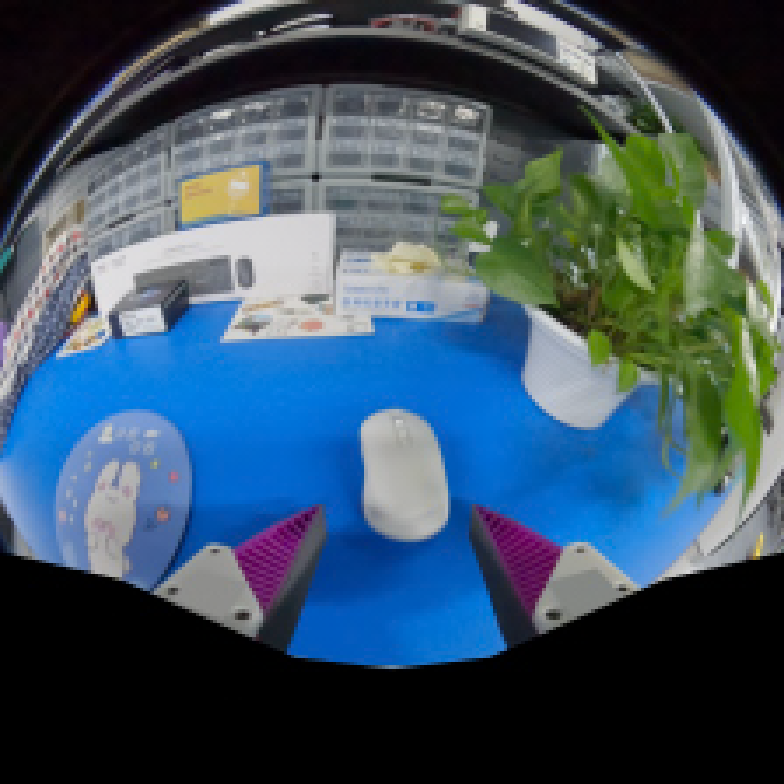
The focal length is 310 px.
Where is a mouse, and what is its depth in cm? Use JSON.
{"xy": [404, 491], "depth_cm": 19.9}
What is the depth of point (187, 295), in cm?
42.0
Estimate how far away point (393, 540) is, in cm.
20.0
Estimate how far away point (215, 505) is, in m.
0.199
